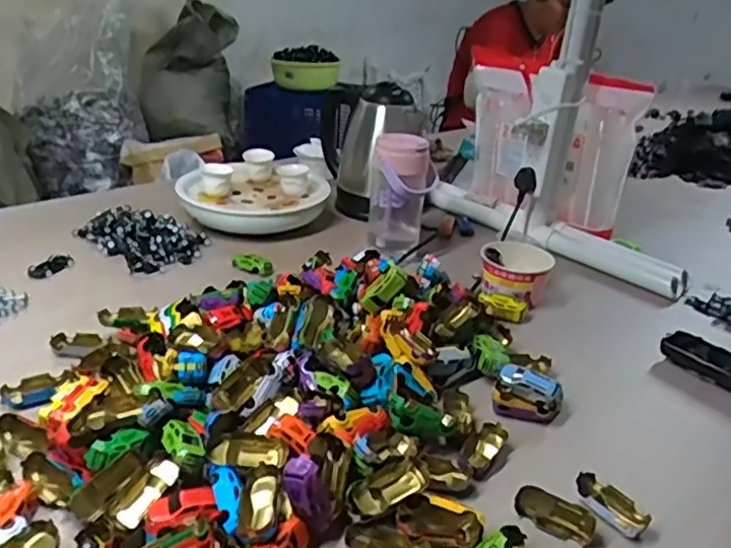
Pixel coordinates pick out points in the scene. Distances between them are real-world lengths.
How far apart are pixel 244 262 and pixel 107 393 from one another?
0.335 metres

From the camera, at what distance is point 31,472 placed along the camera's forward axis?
1.733 ft

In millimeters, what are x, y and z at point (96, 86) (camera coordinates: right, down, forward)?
(-963, -672, 2286)

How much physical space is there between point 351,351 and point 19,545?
314 millimetres

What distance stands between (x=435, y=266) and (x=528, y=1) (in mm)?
1372

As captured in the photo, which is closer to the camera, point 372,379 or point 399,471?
point 399,471

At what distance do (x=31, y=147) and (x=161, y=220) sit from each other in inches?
63.10

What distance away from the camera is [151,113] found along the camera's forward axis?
2.490 m

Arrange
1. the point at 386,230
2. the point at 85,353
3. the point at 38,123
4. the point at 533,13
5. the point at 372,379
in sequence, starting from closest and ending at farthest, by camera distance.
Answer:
the point at 372,379
the point at 85,353
the point at 386,230
the point at 533,13
the point at 38,123

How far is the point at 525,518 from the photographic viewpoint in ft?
1.727

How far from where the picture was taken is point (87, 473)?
1.705 feet

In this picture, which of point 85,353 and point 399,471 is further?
point 85,353

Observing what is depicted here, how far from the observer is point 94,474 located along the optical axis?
51.6cm

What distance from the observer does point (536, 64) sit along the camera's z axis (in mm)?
1760

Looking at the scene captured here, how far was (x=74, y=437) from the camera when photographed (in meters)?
0.537

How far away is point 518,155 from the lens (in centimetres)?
102.2

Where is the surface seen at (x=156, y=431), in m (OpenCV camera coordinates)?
(-0.186, 0.141, 0.569)

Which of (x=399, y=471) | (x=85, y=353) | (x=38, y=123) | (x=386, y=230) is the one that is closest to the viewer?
(x=399, y=471)

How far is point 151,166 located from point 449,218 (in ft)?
4.419

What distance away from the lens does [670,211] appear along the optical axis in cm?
105.1

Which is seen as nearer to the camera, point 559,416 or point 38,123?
point 559,416

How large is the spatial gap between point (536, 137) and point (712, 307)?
1.074 feet

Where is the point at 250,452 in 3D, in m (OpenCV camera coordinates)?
(-0.098, 0.152, 0.544)
